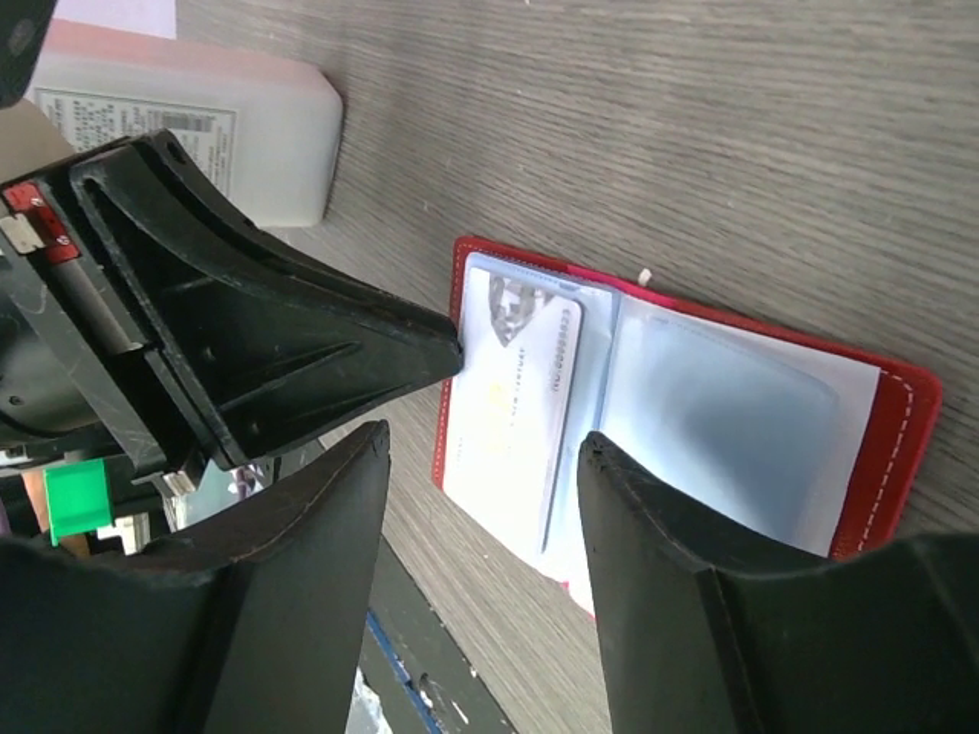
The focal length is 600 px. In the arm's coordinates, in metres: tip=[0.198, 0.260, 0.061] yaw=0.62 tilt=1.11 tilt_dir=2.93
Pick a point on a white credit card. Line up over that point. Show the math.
White credit card: at (517, 328)
Spot straight below the gripper: (595, 417)
Offset right in the picture: about -0.028 m
Offset up in the picture: about 0.024 m
Picture right, in the arm's axes = (cos(yaw), sin(yaw)) = (cos(0.62), sin(0.62)) = (0.814, 0.581)
Picture up, in the arm's axes = (-sin(yaw), cos(yaw)) = (-0.581, 0.814)
Move = offset right * picture right + offset up * picture up = -0.028 * (0.814, 0.581) + 0.024 * (-0.581, 0.814) = (-0.037, 0.003) m
Target = tip + move = (0.198, 0.260) + (-0.037, 0.003) = (0.161, 0.263) m
Length of the move = sqrt((-0.037)^2 + 0.003^2) = 0.037 m
Lined up before the move (within 0.02 m)? 0.037 >= 0.02, so no
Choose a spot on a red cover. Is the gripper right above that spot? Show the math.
Red cover: at (909, 390)
Spot straight below the gripper: (595, 417)
Offset right in the picture: about 0.076 m
Offset up in the picture: about 0.019 m
Picture right, in the arm's axes = (cos(yaw), sin(yaw)) = (cos(0.62), sin(0.62)) = (0.814, 0.581)
Picture up, in the arm's axes = (-sin(yaw), cos(yaw)) = (-0.581, 0.814)
Move = offset right * picture right + offset up * picture up = 0.076 * (0.814, 0.581) + 0.019 * (-0.581, 0.814) = (0.051, 0.060) m
Target = tip + move = (0.198, 0.260) + (0.051, 0.060) = (0.249, 0.320) m
Length of the move = sqrt(0.051^2 + 0.060^2) = 0.079 m
Lined up (within 0.02 m)? 0.079 >= 0.02, so no
